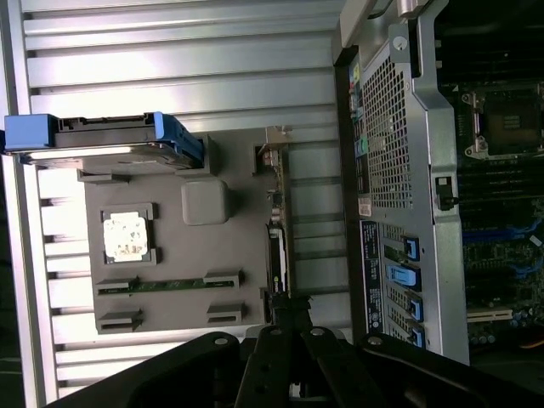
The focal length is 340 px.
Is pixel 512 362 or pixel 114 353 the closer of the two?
pixel 512 362

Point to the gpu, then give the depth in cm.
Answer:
(276,246), 28.2 cm

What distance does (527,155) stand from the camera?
345mm

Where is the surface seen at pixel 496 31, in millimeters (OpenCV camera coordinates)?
(232, -182, 339)

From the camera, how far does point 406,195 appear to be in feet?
0.76

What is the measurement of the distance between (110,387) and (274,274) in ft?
0.69

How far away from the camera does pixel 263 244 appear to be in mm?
359

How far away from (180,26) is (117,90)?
9.6 centimetres

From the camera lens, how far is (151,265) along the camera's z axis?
344mm

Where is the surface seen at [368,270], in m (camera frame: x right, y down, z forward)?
(0.102, 0.065, 0.348)

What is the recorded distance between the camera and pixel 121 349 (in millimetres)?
365

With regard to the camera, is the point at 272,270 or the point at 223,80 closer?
the point at 272,270

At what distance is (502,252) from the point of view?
1.144 feet

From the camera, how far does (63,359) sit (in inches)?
14.43

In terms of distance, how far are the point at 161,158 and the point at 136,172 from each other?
0.330 ft

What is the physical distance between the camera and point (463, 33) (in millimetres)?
341

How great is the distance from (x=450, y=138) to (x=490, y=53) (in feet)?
0.74

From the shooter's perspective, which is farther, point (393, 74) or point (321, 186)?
point (321, 186)
